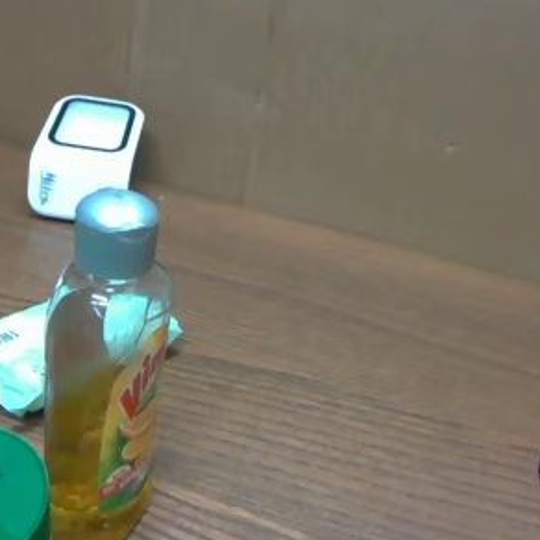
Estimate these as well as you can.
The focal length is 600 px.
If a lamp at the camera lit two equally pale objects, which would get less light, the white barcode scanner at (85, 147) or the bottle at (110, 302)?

the white barcode scanner

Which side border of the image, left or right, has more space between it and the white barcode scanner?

right

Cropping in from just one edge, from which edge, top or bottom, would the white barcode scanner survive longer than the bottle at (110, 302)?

bottom

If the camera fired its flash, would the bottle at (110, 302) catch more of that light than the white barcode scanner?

yes

